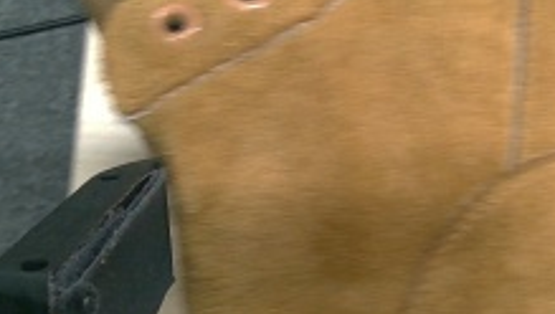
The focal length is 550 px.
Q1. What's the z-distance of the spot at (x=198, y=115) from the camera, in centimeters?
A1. 11.9

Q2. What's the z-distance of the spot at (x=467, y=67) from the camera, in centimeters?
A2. 14.7

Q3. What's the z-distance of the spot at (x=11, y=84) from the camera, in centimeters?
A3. 84.0

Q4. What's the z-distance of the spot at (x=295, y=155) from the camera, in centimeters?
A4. 12.5

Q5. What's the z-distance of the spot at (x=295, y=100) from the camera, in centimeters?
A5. 13.7

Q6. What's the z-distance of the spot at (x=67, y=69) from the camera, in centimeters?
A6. 85.7

